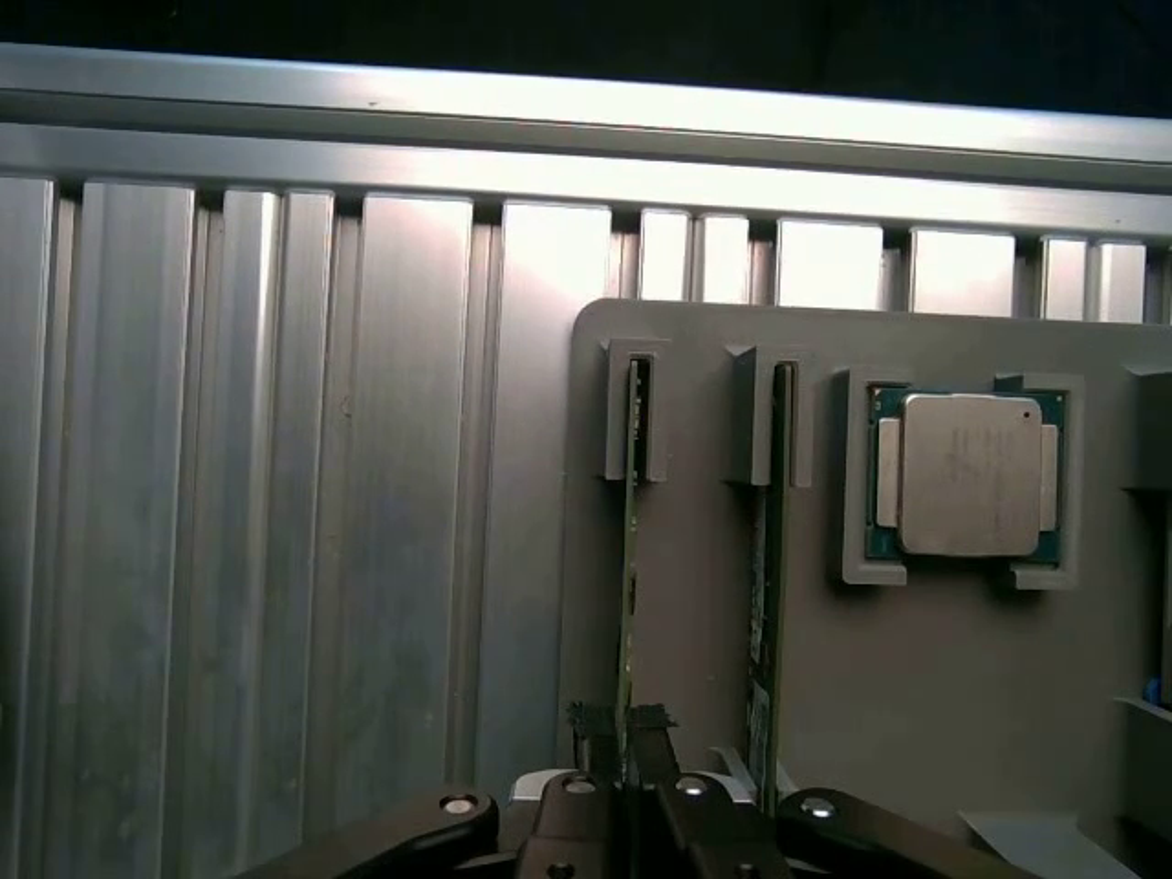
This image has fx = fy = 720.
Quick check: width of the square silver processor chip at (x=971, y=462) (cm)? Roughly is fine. I'd say 4 cm.
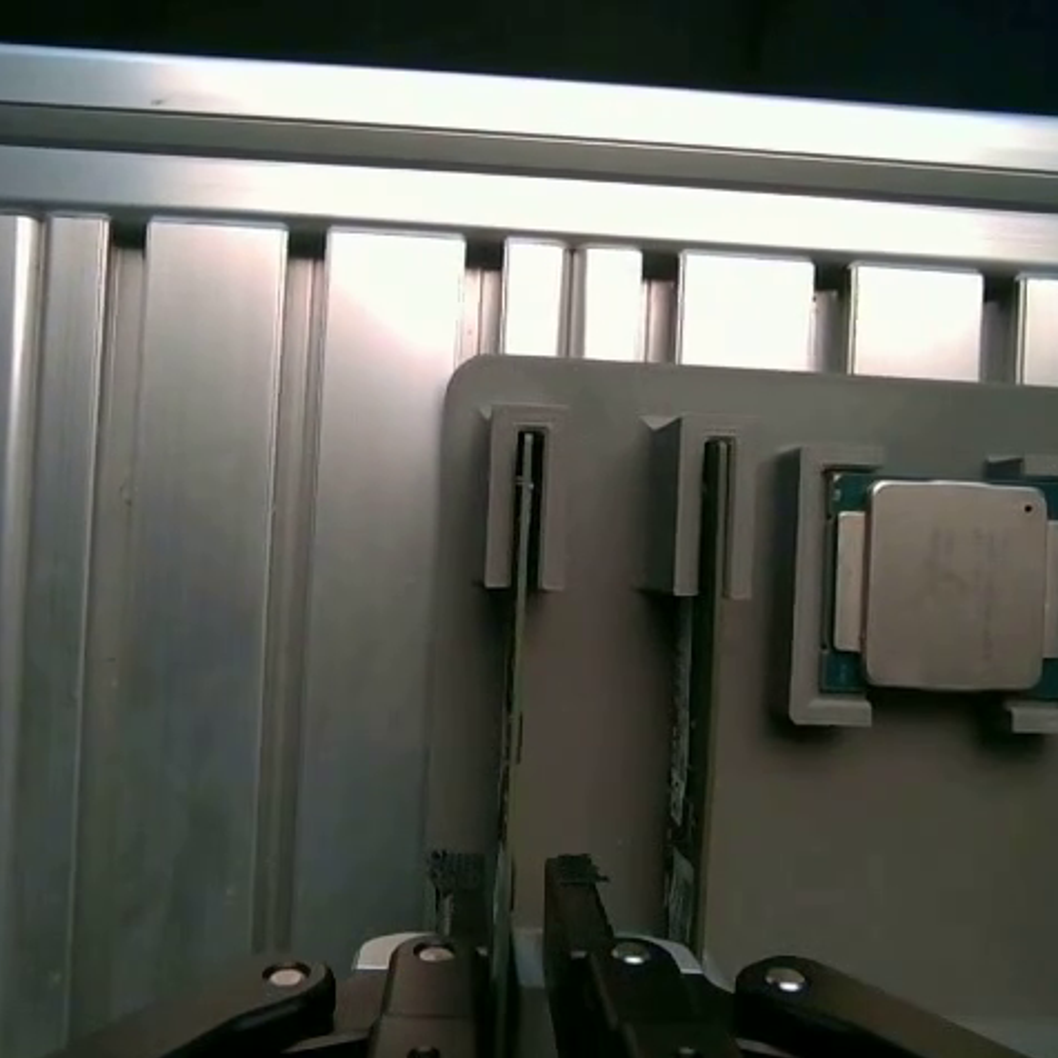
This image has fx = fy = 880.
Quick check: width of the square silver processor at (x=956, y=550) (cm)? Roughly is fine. I'd say 4 cm.
